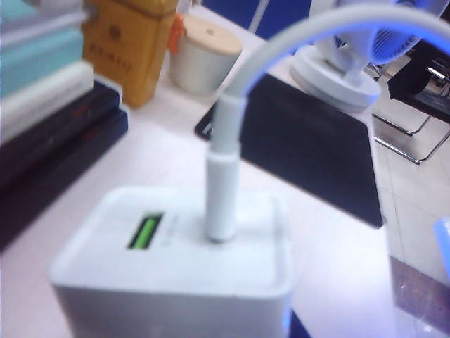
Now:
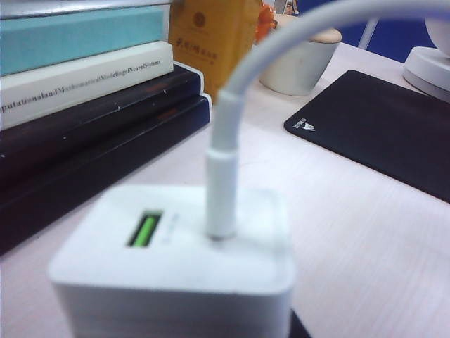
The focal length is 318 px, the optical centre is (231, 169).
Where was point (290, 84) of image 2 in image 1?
[198, 85]
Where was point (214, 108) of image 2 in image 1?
[129, 112]
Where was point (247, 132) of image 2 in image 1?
[163, 138]
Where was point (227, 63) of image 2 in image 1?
[142, 73]
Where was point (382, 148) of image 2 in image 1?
[270, 149]
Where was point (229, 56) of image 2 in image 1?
[144, 68]
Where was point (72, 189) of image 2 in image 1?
[15, 219]
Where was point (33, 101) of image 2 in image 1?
out of view
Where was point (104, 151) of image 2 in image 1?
[39, 179]
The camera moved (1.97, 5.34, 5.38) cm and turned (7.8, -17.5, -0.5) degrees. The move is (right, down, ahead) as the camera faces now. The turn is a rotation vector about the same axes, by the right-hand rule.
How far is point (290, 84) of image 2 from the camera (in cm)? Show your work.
In image 1: (198, 85)
Lens distortion: small
With the camera's turn undone = (198, 85) rotated by (-7.8, 17.5, 0.5) degrees = (296, 130)
Disparity in y = 130 - 84 = 46 px
Pixels from centre = 130 - 169 = -39 px
Depth = (focal length * move down - pixels from centre * move ahead) / disparity = (318 * 5.34 - (-39) * 5.38) / 46 = (1698.12 - (-209.82)) / 46 = 1907.94 / 46 = 41.5 cm
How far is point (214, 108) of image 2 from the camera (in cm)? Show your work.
In image 1: (129, 112)
Lens distortion: small
With the camera's turn undone = (129, 112) rotated by (-7.8, 17.5, 0.5) degrees = (231, 157)
Disparity in y = 157 - 108 = 49 px
Pixels from centre = 157 - 169 = -12 px
Depth = (focal length * move down - pixels from centre * move ahead) / disparity = (318 * 5.34 - (-12) * 5.38) / 49 = (1698.12 - (-64.56)) / 49 = 1762.68 / 49 = 36.0 cm
